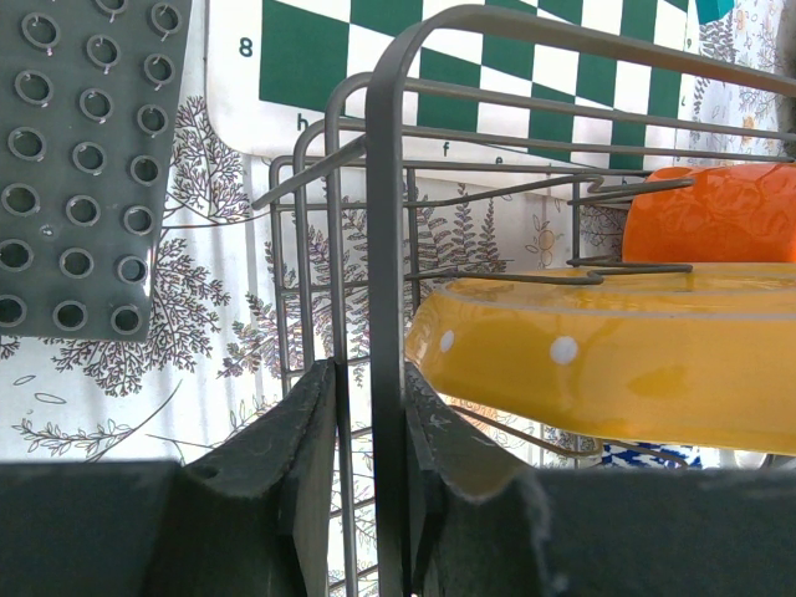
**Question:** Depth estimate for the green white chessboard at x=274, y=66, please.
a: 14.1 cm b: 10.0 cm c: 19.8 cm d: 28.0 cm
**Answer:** c

